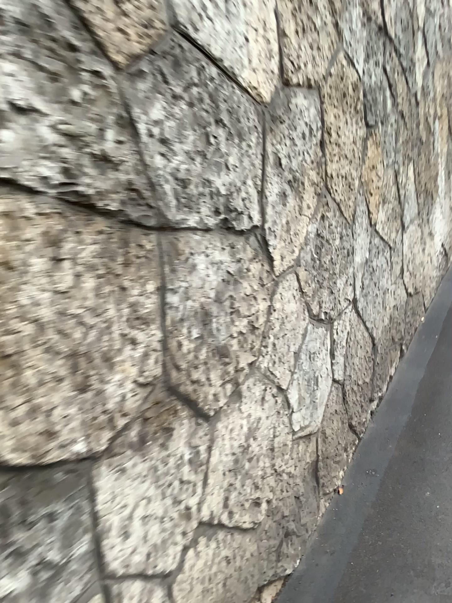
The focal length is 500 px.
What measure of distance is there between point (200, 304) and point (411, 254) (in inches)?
86.6

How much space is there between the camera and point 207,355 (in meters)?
1.16

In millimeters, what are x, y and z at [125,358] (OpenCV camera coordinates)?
(-183, 116, 917)

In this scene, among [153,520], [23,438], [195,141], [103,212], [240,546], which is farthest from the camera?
[240,546]

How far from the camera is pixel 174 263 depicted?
1043 mm

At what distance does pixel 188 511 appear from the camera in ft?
3.66

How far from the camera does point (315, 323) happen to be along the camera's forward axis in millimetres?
1750

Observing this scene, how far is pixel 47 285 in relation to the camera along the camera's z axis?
768mm

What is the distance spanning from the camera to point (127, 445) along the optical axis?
0.93 meters

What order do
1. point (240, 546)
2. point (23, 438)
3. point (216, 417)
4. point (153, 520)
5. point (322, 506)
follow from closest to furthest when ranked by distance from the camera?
point (23, 438) → point (153, 520) → point (216, 417) → point (240, 546) → point (322, 506)

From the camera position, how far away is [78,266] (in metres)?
0.82

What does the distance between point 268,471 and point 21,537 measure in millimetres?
853

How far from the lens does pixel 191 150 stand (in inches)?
42.4

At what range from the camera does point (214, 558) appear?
48.1 inches

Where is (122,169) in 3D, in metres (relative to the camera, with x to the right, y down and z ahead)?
(-0.18, -0.23, 0.90)

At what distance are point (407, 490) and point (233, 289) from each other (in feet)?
4.04

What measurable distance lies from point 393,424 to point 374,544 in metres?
0.76

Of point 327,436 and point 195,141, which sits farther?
point 327,436

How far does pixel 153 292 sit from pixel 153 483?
1.26 ft

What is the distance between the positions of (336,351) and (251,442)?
27.8 inches

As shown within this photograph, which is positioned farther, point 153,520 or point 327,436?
point 327,436

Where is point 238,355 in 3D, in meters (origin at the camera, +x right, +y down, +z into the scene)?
(0.03, 0.16, 1.28)

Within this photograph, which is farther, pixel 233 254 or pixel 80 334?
pixel 233 254
